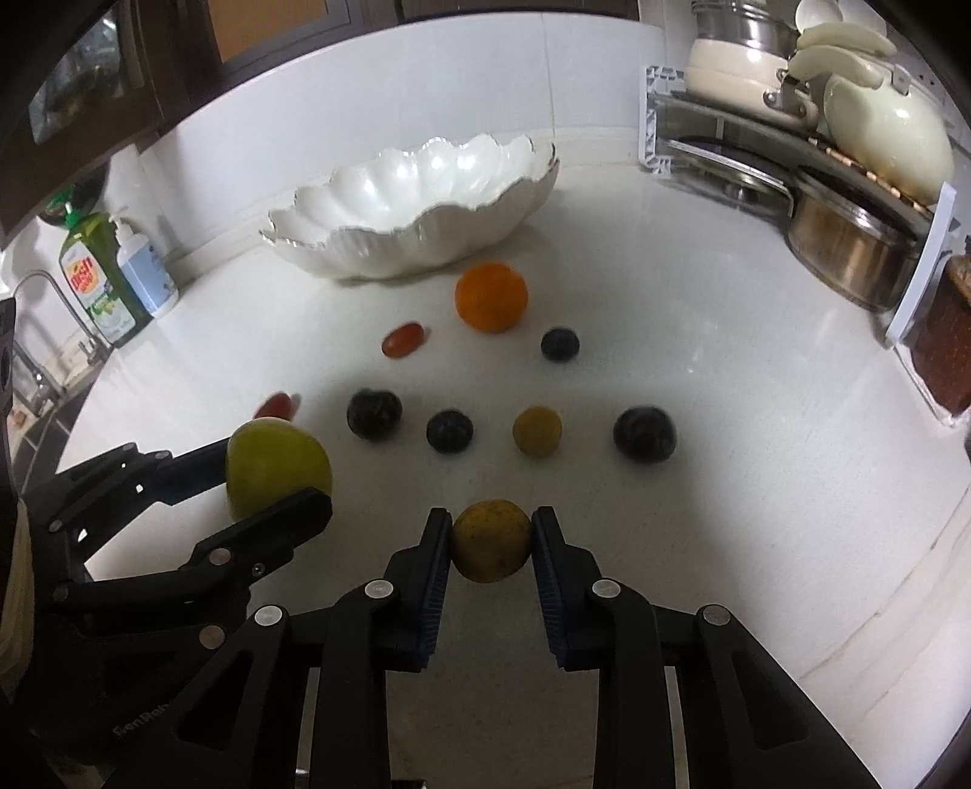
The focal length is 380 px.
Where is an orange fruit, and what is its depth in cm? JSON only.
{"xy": [490, 291], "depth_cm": 21.1}
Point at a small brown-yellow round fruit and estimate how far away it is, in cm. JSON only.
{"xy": [490, 535], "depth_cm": 10.7}
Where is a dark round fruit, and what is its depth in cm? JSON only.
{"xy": [645, 436], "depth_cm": 15.1}
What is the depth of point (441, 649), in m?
0.13
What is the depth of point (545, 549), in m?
0.10
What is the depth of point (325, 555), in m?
0.15
